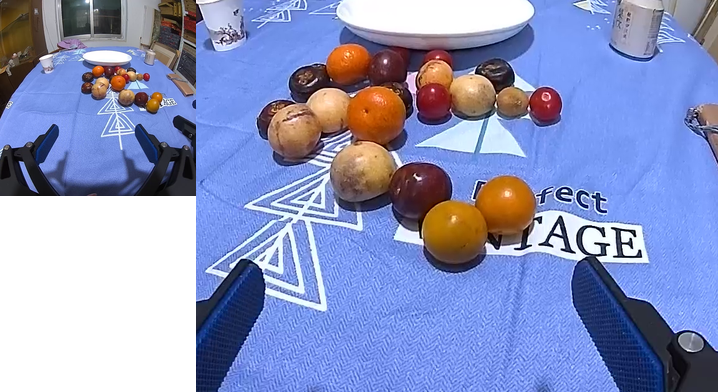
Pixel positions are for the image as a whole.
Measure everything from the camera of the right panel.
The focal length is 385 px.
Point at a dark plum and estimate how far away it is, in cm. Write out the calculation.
Position in the image: (418, 190)
Endpoints: (394, 212), (441, 168)
Apparent size = sqrt((441 - 394)^2 + (212 - 168)^2) = 64 px
Physical size ≈ 4.0 cm
Depth = focal length * physical size / apparent size = 385 * 4.0 / 64 = 24.1 cm
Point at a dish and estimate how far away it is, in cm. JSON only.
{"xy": [435, 15], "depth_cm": 52.7}
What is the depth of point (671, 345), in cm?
6.3
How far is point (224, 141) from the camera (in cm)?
33.0
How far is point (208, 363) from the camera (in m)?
0.070
